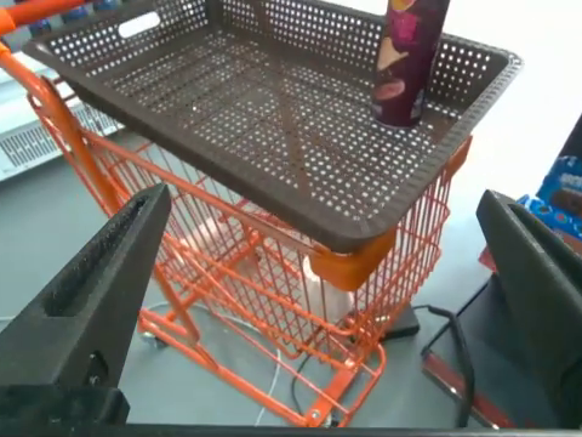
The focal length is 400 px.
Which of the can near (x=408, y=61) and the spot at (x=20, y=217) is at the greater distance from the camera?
the spot at (x=20, y=217)
